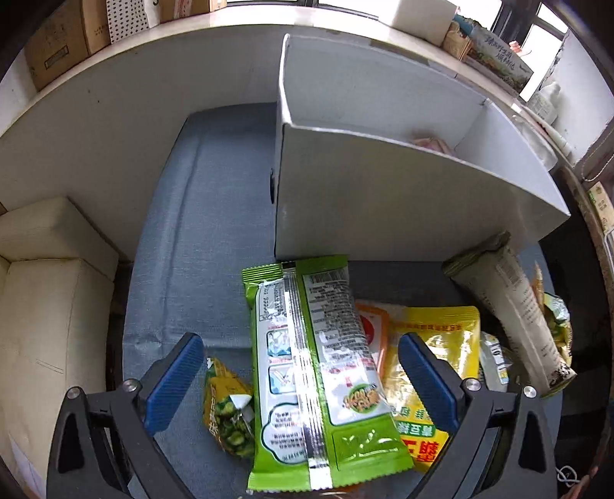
Input: Depth comparison between the spot at pixel x=500, y=335 and the spot at pixel x=174, y=117: which is farther?
Output: The spot at pixel x=174, y=117
Input: What's farther from the viewpoint: the spot at pixel x=343, y=203 or the spot at pixel x=316, y=417?
Output: The spot at pixel x=343, y=203
Input: Where along the depth axis is the spot at pixel x=233, y=397, counting from the camera in millimetres?
Output: 101 millimetres
Input: What's the camera depth reading for the spot at pixel x=296, y=434 in millimetres?
Output: 86 millimetres
